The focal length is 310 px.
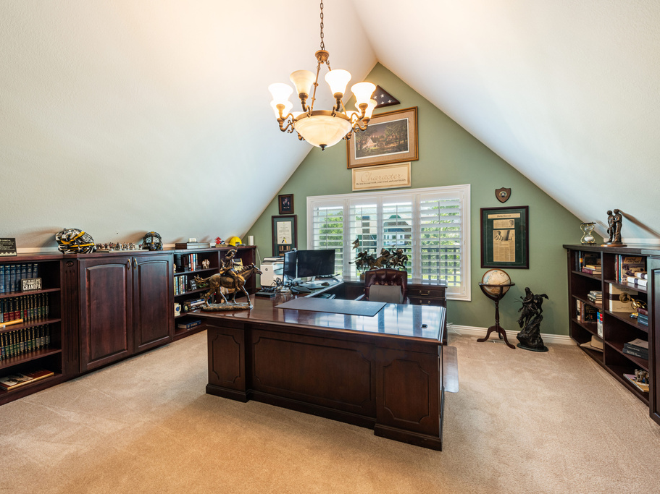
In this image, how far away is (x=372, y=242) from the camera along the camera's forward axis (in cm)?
499

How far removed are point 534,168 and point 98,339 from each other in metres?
5.35

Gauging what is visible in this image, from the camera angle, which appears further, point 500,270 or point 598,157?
point 500,270

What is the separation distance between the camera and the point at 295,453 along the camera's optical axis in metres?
2.03

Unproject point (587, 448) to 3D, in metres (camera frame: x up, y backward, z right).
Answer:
(-1.34, -2.04, 1.71)

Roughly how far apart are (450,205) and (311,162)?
245cm

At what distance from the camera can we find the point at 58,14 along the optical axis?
78.4 inches

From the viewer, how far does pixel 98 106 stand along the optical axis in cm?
258

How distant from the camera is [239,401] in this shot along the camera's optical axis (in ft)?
8.86

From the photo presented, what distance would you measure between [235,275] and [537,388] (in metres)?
3.00

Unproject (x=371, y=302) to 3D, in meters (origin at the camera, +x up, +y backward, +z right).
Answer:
(-0.55, -3.00, 0.40)

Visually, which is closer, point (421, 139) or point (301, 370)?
point (301, 370)

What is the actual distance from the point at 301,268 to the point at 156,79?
252 centimetres

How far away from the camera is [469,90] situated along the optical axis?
124 inches

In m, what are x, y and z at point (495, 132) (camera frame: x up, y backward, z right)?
(1.36, -3.65, 1.96)

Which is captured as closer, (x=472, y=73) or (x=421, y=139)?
(x=472, y=73)

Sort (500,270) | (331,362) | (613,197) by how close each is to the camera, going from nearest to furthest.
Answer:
(331,362) < (613,197) < (500,270)

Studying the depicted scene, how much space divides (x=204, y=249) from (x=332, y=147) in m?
2.70

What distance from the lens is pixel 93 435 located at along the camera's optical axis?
2.25 m

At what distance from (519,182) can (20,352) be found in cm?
610

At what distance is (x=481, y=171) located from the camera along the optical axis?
438cm

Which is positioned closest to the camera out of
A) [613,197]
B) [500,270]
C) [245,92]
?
[613,197]

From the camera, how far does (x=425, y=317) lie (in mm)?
2466
